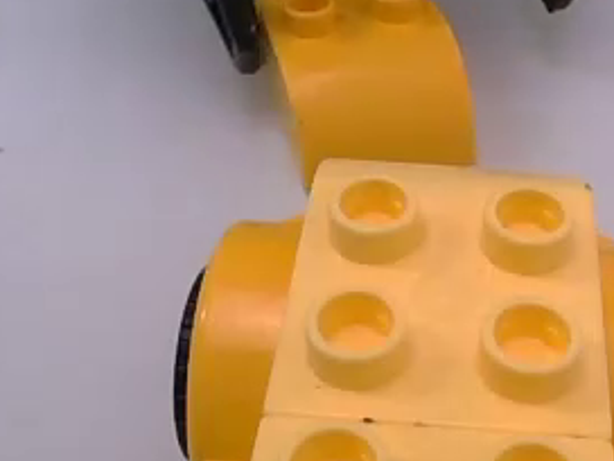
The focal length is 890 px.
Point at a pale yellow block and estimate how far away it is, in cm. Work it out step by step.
Location: (445, 283)
Edges: (291, 285), (602, 308)
Size in the image = sqrt((602 - 291)^2 + (308 - 285)^2) = 312 px
Real size: about 3.0 cm
Depth = focal length * real size / size in the image = 890 * 3.0 / 312 = 8.6 cm
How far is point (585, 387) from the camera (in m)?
0.080
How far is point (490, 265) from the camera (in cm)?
8.9
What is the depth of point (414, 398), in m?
0.079
